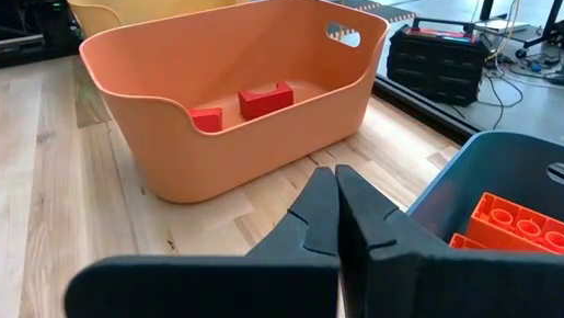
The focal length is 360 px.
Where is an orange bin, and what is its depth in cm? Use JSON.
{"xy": [173, 65], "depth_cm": 40.9}
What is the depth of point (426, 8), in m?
3.734
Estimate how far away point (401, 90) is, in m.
0.464
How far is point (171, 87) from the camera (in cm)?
41.5
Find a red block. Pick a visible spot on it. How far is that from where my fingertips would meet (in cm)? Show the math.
Where the fingertips would meet: pixel (324, 184), depth ≈ 10.9 cm
Red block: pixel (259, 103), depth ≈ 41.8 cm
Ahead = object depth - fingertip depth = 41.8 - 10.9 = 30.9 cm
Right of the fingertips ≈ -4.8 cm
Down from the fingertips ≈ -4.2 cm
Straight-line distance = √(ahead² + right² + down²) = √(30.9² + (-4.8)² + (-4.2)²) = 31.6 cm
